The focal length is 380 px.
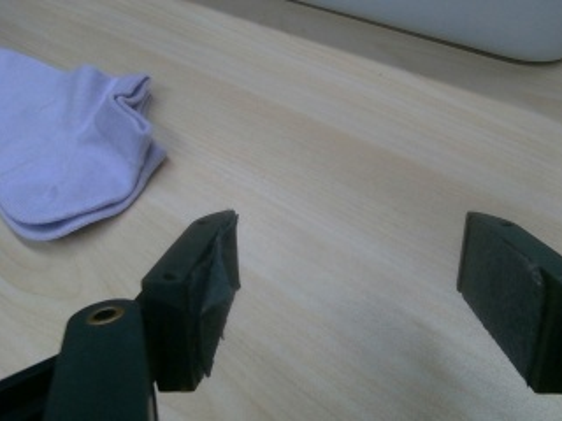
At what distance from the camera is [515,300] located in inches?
2.88

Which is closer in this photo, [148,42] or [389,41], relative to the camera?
[389,41]

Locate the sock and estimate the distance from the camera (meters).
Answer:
(39,139), 0.221 meters

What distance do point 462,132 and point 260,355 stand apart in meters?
0.132

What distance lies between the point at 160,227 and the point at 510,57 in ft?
0.627

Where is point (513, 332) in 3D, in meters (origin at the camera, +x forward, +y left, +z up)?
(0.074, -0.047, -0.025)

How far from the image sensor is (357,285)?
5.60 inches

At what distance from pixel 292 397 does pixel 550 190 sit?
130 mm

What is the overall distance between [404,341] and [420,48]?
162 mm

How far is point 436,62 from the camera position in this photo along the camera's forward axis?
20.0cm

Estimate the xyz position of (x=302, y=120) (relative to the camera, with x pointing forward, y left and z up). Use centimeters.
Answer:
(19.4, -1.2, 4.6)

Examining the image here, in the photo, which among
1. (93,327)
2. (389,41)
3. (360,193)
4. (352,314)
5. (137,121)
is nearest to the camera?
(93,327)

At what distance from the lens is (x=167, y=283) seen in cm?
6.6

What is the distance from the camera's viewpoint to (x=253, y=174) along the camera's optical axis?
18.0 cm

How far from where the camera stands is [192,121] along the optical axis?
0.682 ft

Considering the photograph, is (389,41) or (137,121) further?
(389,41)

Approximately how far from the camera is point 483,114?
174 millimetres

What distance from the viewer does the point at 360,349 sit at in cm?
13.0
